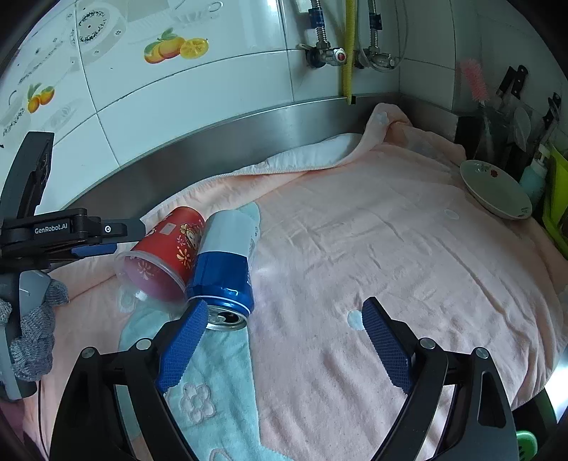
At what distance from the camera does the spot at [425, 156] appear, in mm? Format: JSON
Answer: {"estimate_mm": 367}
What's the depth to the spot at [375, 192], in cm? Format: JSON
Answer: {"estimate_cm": 30.5}
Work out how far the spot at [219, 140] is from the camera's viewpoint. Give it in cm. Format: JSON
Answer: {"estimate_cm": 30.6}
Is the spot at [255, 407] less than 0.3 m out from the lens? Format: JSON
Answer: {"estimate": true}
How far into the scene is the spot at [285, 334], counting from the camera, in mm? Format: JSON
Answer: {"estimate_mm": 188}
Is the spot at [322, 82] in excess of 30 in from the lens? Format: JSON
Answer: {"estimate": false}
